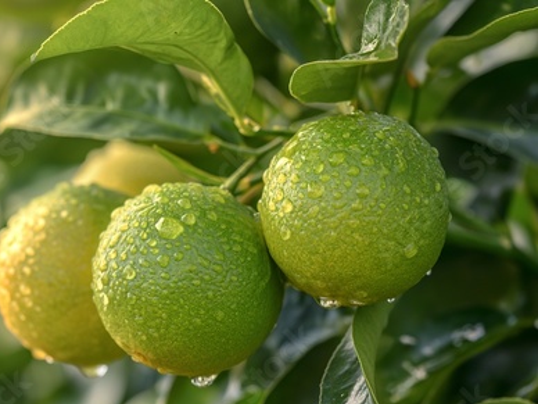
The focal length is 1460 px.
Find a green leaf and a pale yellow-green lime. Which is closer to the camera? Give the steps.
Green leaf: pixel (104, 100), depth ≈ 54.1 cm
Pale yellow-green lime: pixel (186, 279), depth ≈ 43.0 cm
Depths: 43.0 < 54.1
Closer: pale yellow-green lime
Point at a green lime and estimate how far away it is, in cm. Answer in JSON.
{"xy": [355, 208], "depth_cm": 41.9}
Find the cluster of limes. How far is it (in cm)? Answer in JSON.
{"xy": [218, 246], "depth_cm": 43.5}
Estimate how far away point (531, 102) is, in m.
0.53
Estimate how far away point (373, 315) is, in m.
0.47
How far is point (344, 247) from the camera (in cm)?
42.1
